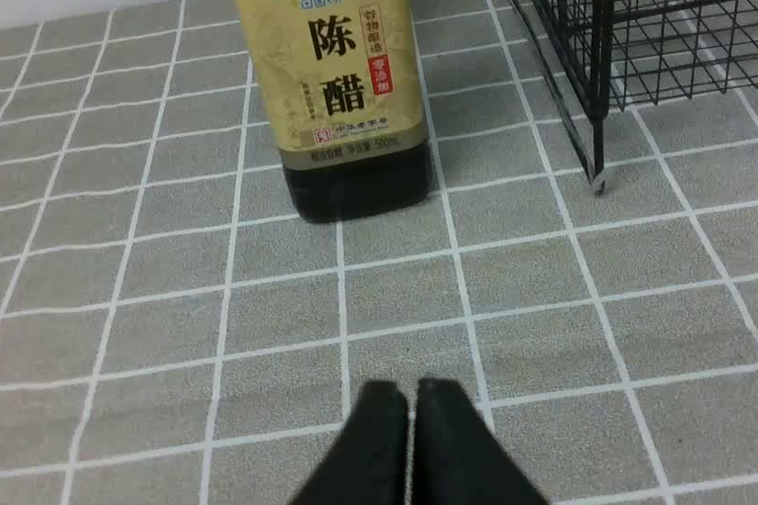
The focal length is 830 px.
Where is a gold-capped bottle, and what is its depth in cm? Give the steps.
Pixel: (337, 59)
Edges: (251, 60), (414, 36)
Size in pixels = sqrt((414 - 251)**2 + (60 - 36)**2) = 165 px
Actual size ~ 6.8 cm
Depth = focal length * actual size / size in pixels = 830 * 6.8 / 165 = 34.2 cm
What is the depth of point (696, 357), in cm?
30.9
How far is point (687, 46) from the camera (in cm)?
45.3
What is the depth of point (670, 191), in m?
0.377
